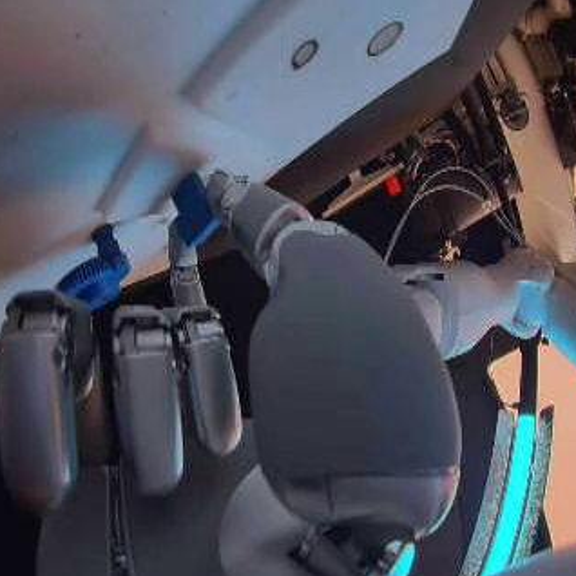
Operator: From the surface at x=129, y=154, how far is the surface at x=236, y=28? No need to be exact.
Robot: About 6 cm
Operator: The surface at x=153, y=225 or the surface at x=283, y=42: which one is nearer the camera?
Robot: The surface at x=283, y=42
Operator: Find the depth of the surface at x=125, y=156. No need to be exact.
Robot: About 8 cm
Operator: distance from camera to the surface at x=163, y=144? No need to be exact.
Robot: About 8 cm
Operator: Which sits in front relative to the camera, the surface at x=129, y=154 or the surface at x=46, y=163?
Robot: The surface at x=46, y=163
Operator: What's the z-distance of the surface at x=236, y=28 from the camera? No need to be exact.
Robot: About 6 cm
